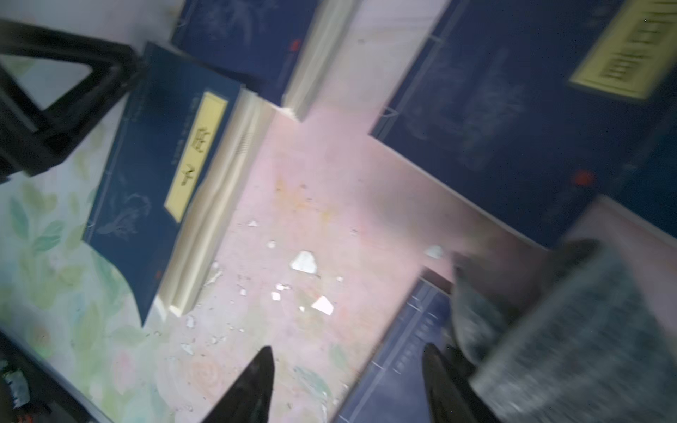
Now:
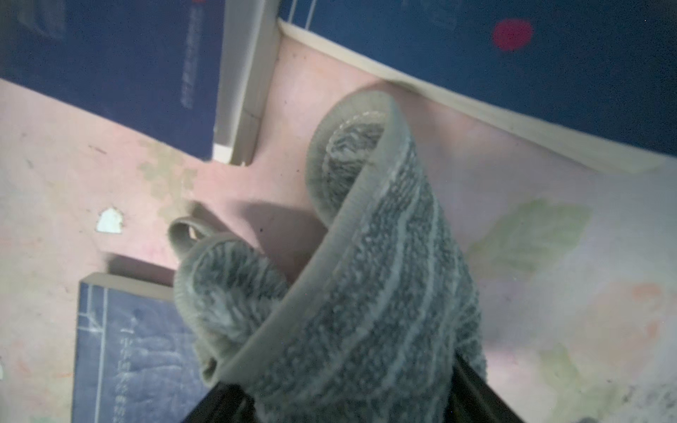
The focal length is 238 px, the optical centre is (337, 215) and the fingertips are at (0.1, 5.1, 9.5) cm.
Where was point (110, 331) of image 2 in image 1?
[425, 312]
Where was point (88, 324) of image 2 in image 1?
[415, 303]
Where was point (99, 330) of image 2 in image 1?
[418, 308]
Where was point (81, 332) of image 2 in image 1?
[408, 306]
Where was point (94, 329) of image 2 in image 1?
[417, 308]
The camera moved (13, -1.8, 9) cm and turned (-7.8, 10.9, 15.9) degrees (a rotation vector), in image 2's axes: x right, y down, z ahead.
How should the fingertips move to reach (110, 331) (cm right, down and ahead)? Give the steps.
Match in image 1: (425, 312)
Lens distortion: small
With the camera's turn undone = (425, 312) rotated by (7.8, -10.9, -15.9) degrees = (391, 253)
Parallax in x = 391 − 110 = 281 px
Pixels from centre = 391 − 337 = 54 px
Depth = (focal length × move right − pixels from centre × move ahead) / parallax = (238 × 13 − 54 × 9) / 281 = (3094 − 486) / 281 = 2608 / 281 = 9.3 cm
Right of the camera ≈ -8.9 cm
Down from the camera ≈ 4.3 cm
Offset = (right, down, depth) − fingertips = (-8.9, 4.3, 9.3) − (0.1, 5.1, 9.5) = (-9.0, -0.8, -0.2) cm
Would the fingertips close on that exact spot? no
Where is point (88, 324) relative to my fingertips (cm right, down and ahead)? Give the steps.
Match in image 1: (415, 303)
Lens distortion: small
With the camera's turn undone = (415, 303) rotated by (7.8, -10.9, -15.9) degrees = (381, 248)
Parallax in x = 381 − 88 = 293 px
Pixels from centre = 381 − 337 = 44 px
Depth = (focal length × move right − pixels from centre × move ahead) / parallax = (238 × 13 − 44 × 9) / 293 = (3094 − 396) / 293 = 2698 / 293 = 9.2 cm
Right of the camera ≈ -9.7 cm
Down from the camera ≈ 4.0 cm
Offset = (right, down, depth) − fingertips = (-9.7, 4.0, 9.2) − (0.1, 5.1, 9.5) = (-9.8, -1.1, -0.3) cm
Would the fingertips close on that exact spot? no
